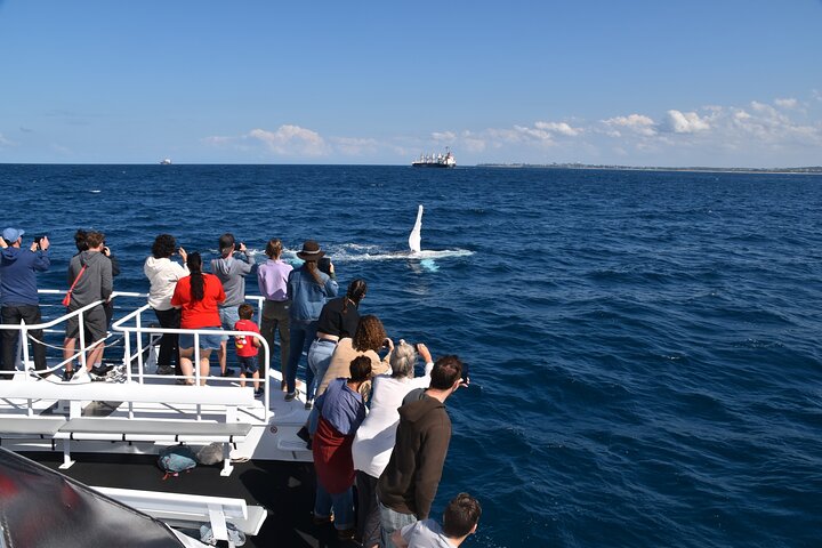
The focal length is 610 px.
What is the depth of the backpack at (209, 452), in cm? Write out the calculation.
Endpoints: (196, 454), (223, 454)
True size ≈ 31.5 cm
Size in pixels = 223 − 196 = 27 px
Distance from the camera = focal length × true size / size in pixels = 610 × 31.5 / 27 = 711.7 cm
